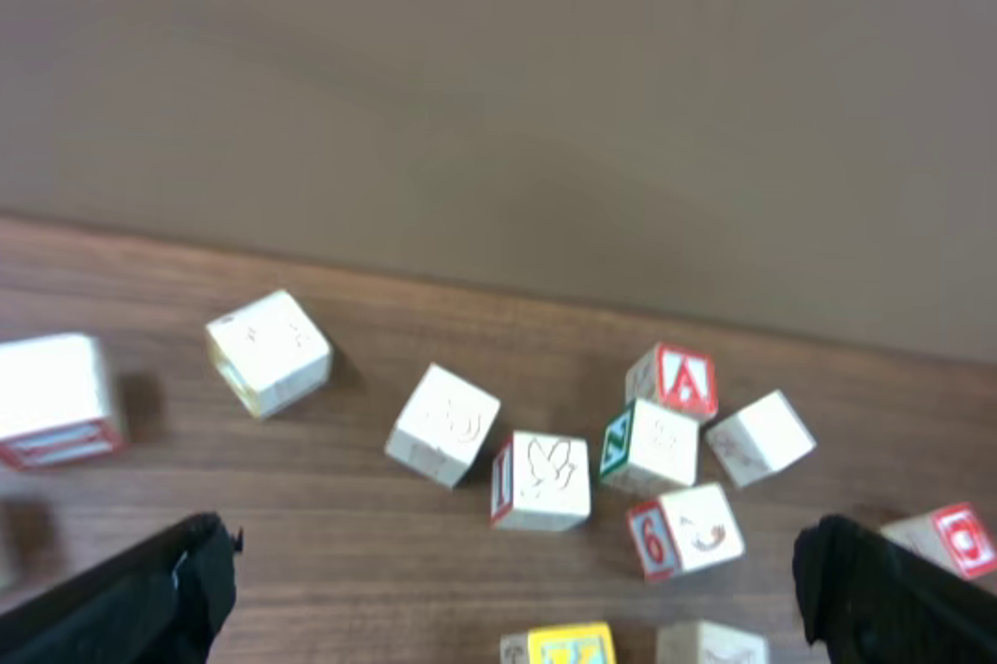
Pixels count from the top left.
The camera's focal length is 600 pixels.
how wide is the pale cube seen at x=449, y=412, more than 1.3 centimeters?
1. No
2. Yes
2.
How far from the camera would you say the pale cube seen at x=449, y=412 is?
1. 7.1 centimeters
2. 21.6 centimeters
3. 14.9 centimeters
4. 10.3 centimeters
2.
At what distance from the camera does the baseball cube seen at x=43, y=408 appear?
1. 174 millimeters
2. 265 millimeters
1.
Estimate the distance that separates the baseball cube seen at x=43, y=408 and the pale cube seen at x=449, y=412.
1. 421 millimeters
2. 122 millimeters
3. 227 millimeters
2.
